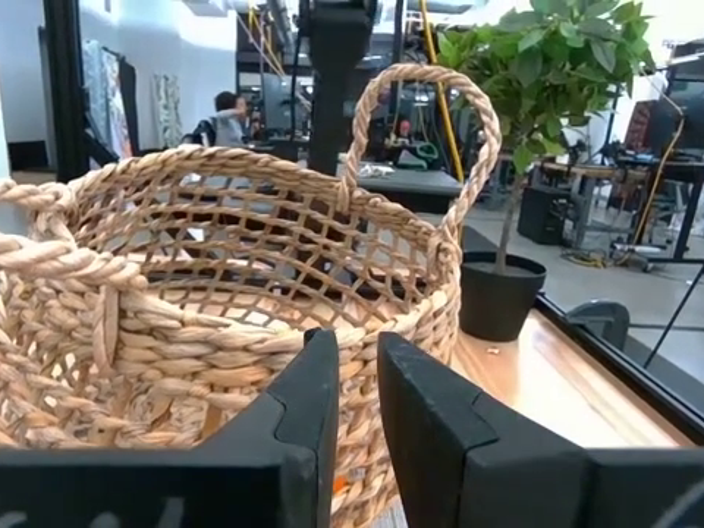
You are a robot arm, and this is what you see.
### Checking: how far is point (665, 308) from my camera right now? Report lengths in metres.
3.52 m

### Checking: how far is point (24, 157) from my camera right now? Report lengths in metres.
4.46 m

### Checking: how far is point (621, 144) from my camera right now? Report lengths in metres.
4.77 m

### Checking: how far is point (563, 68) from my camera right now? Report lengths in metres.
0.52 m

